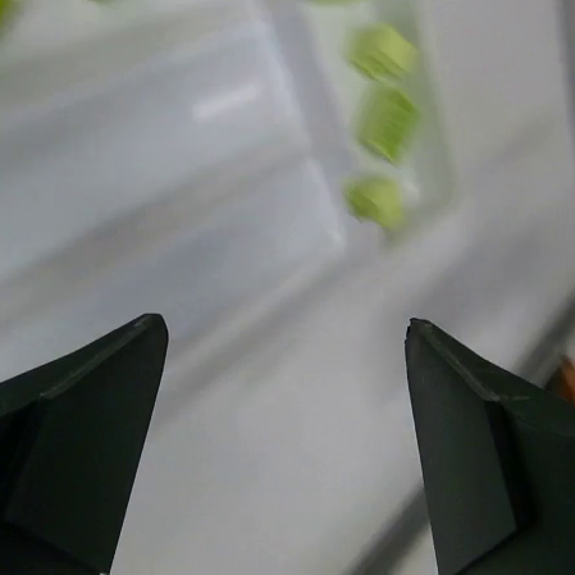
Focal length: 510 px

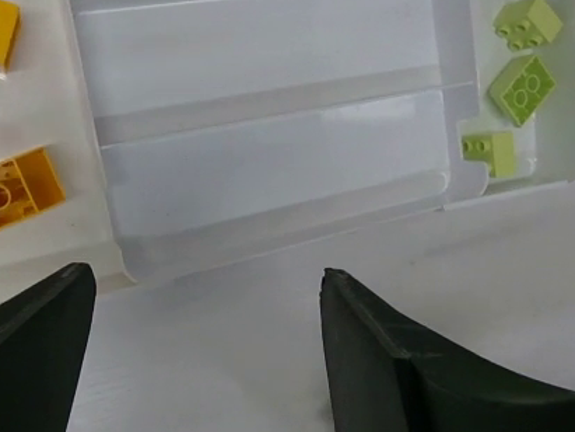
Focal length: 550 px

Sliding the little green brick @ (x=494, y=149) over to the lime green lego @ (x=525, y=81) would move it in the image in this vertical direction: up.
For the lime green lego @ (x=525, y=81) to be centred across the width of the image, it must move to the left.
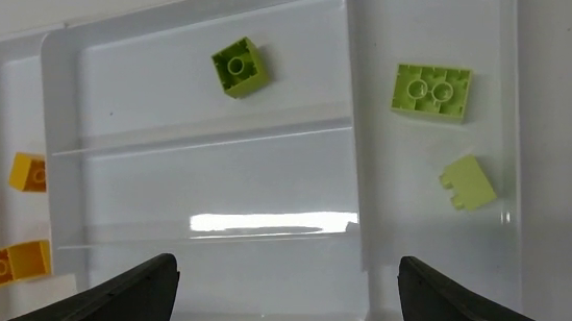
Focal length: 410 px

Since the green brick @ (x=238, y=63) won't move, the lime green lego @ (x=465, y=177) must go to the left in the image to meet it.
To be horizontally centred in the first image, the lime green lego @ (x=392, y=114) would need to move left.
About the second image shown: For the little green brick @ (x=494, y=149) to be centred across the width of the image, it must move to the left.
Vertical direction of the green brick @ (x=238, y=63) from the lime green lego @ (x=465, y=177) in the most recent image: up
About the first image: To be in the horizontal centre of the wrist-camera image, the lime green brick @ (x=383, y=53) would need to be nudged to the left.
